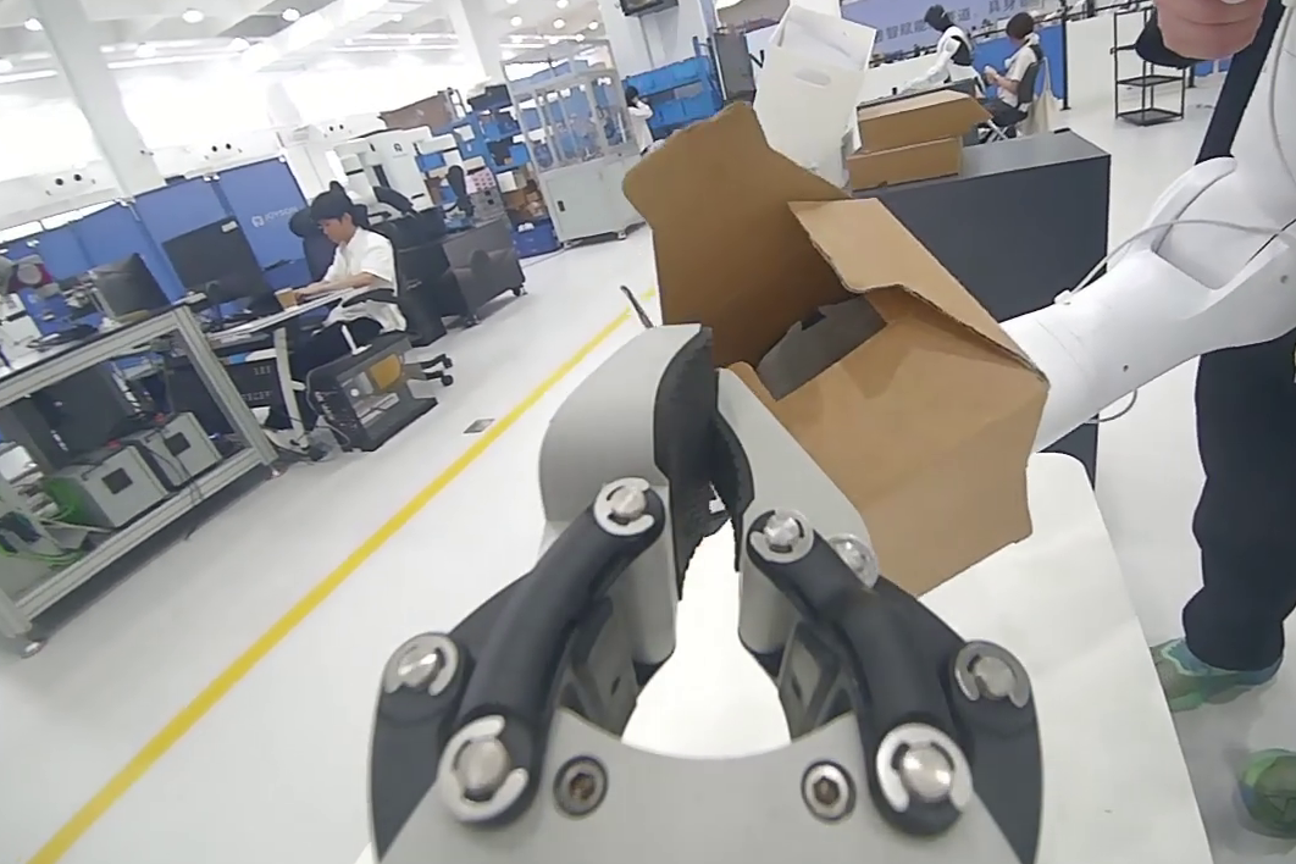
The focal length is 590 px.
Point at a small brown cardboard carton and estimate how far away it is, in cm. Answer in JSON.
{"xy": [910, 138], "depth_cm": 112.3}
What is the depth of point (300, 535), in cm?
225.3
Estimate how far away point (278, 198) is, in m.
6.26
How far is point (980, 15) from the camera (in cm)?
598.8
